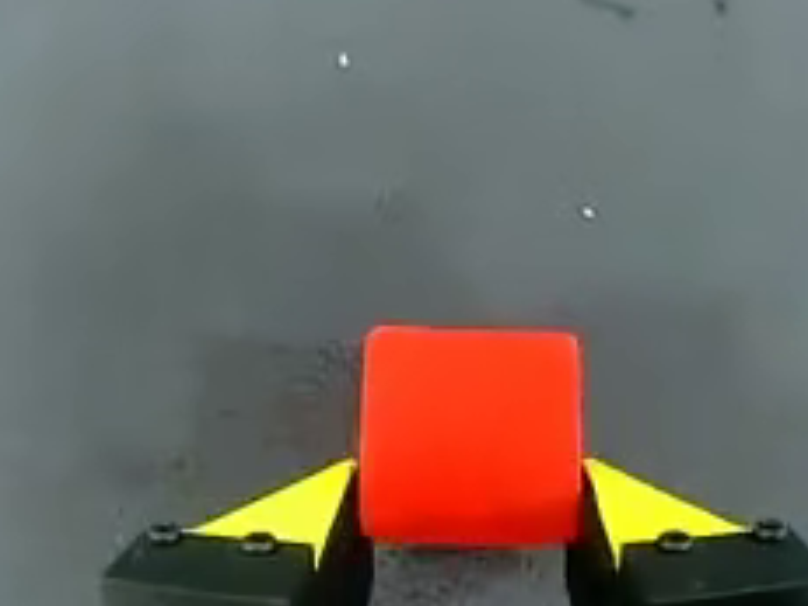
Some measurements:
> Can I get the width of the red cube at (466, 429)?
3.0 cm
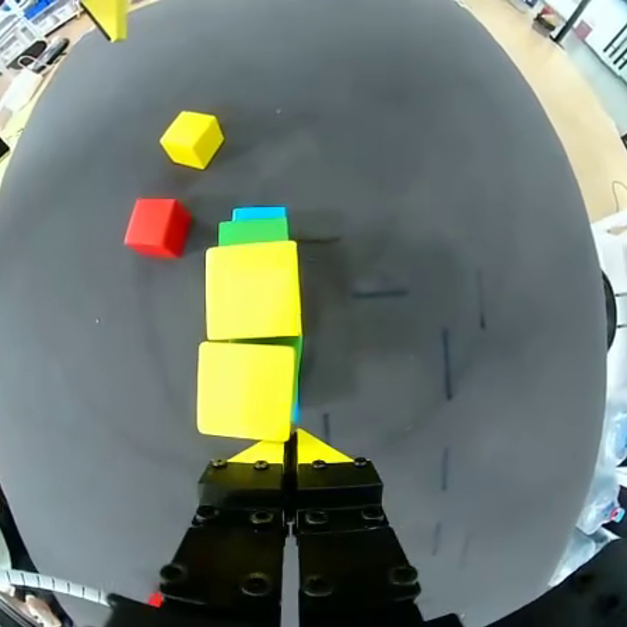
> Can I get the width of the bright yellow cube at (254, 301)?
2.9 cm
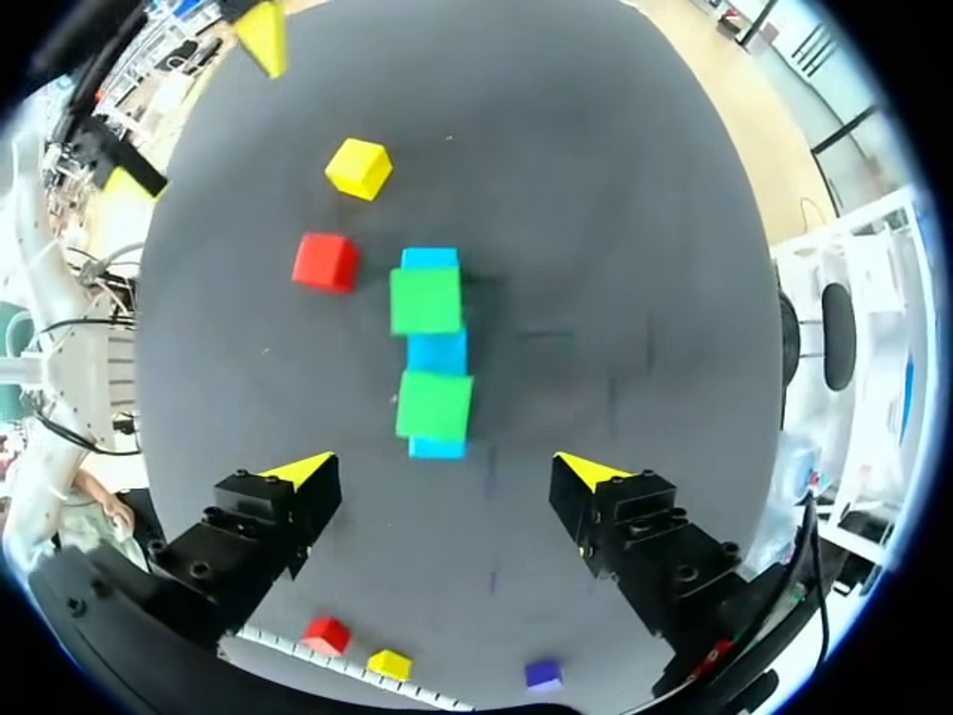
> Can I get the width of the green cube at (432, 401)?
3.1 cm
